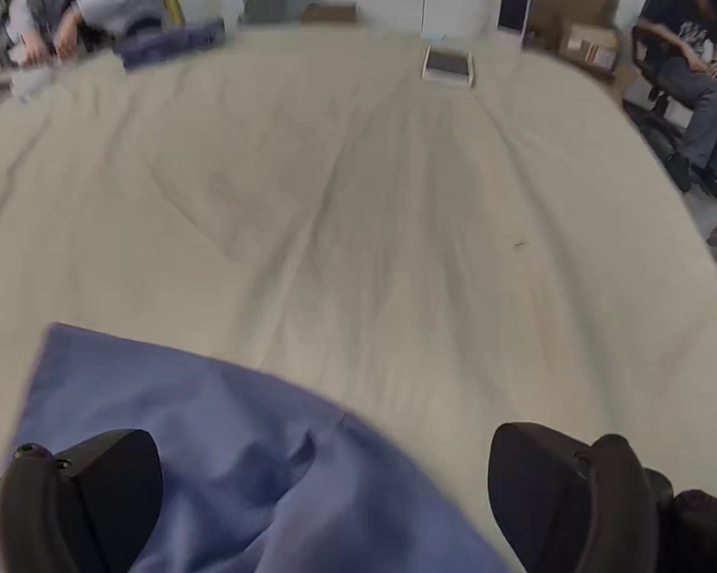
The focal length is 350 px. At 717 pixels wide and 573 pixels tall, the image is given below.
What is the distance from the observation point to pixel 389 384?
7.66 inches

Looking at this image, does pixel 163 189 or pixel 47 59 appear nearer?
pixel 163 189

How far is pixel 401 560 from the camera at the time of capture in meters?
0.13

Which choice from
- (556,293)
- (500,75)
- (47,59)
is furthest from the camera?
(47,59)

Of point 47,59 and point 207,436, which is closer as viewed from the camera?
point 207,436

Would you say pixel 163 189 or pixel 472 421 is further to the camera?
pixel 163 189

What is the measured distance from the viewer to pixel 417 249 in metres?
0.25

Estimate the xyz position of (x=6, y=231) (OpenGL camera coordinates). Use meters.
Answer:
(-0.377, 0.056, -0.251)

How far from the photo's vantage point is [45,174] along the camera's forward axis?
309 millimetres

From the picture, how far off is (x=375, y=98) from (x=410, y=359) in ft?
1.09

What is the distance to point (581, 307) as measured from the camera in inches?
9.11

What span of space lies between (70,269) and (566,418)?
37.8cm

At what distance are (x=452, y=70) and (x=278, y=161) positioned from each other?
13.47 inches

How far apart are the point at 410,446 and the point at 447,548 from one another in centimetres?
5.8

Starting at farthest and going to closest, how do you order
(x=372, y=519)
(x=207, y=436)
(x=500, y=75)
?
(x=500, y=75), (x=207, y=436), (x=372, y=519)

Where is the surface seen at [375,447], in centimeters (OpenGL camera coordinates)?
(1.0, -8.2, -16.9)

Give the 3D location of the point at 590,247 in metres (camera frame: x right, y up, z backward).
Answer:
(0.203, 0.031, -0.268)

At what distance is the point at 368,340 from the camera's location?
210 millimetres

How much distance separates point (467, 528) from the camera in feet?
0.48

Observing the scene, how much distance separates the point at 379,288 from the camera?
232 mm

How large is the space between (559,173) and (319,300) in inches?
11.34

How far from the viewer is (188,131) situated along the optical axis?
1.146 feet

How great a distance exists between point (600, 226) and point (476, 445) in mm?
242
